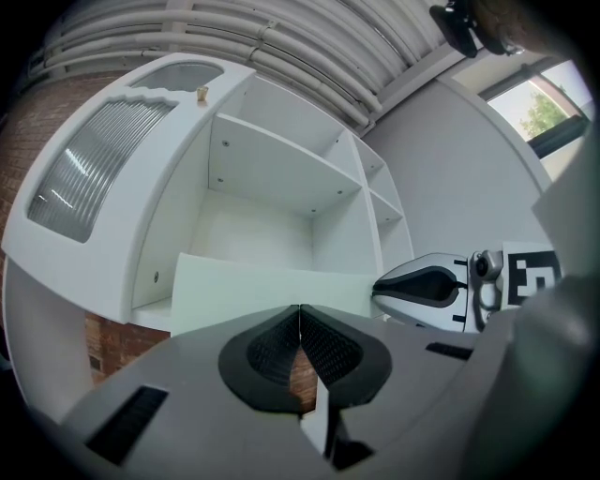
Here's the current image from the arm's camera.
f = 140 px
Question: What margin of depth does the surface at (261,114) have over the surface at (427,278)? In meters, please. Round it.
Answer: 0.29 meters

Question: nearer the camera? the surface at (337,270) or the surface at (273,302)
Answer: The surface at (273,302)

Question: What's the distance to the board at (272,291) from the camera position? In meters, please. Round it.
Answer: 0.12 meters

Question: please estimate depth for the surface at (214,308)
In meters, please. Round it.
Answer: 0.10 meters

Question: How far back from the lens is the surface at (309,336)? In meters, please. Round it.
Answer: 0.09 meters

